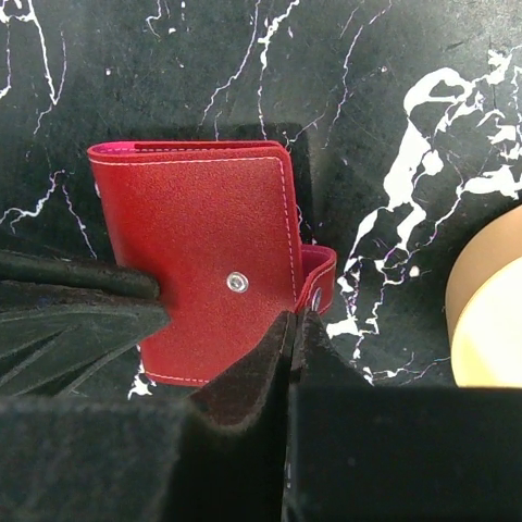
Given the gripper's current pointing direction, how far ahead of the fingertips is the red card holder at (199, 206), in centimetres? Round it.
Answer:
The approach-axis offset between the TCP and the red card holder at (199, 206) is 4 cm.
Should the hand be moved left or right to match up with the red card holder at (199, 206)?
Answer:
Measured against the claw, the red card holder at (199, 206) lies left.
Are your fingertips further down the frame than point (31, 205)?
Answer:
Yes.
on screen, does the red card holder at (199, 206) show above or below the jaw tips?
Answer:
The red card holder at (199, 206) appears above the jaw tips in the image.
